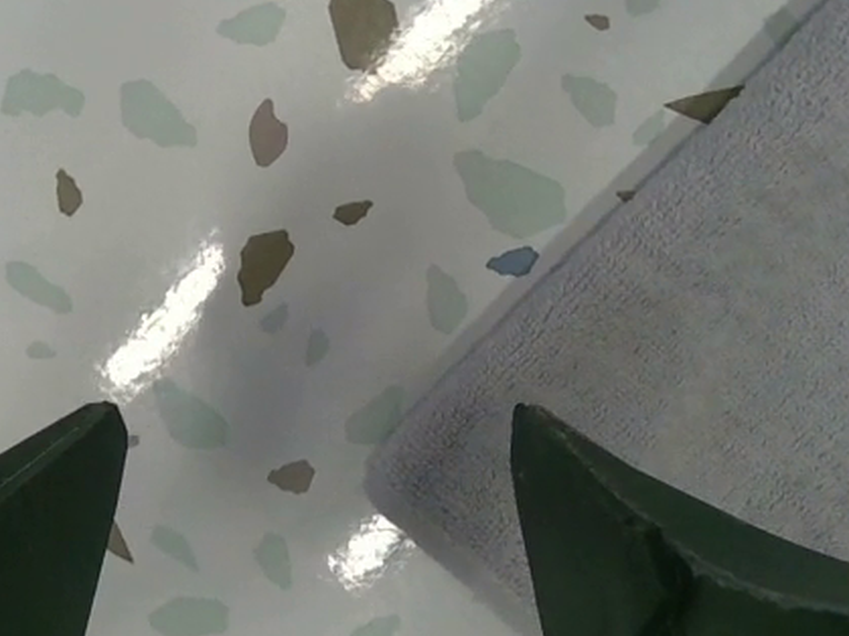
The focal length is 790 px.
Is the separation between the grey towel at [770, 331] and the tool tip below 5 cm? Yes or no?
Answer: No
